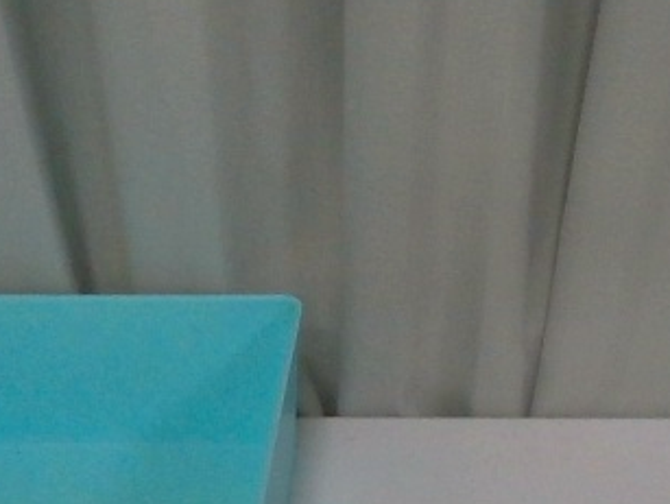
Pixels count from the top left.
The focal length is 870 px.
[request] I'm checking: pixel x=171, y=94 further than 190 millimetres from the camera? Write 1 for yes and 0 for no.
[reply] 1
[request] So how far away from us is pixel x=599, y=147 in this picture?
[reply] Approx. 46.3 centimetres.
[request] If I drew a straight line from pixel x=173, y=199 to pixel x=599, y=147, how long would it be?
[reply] Approx. 23.1 centimetres.
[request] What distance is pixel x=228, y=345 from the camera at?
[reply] Approx. 50.8 centimetres.
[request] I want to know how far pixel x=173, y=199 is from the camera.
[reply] Approx. 49.2 centimetres.
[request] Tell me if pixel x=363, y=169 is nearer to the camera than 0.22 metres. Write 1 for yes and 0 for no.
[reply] 0
